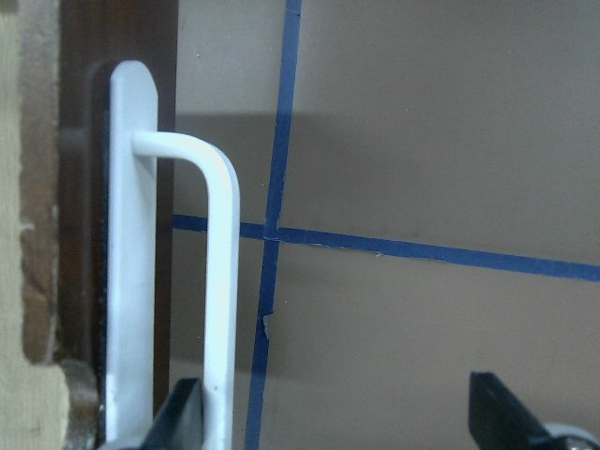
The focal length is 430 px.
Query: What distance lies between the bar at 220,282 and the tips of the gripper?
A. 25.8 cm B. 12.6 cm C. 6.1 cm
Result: C. 6.1 cm
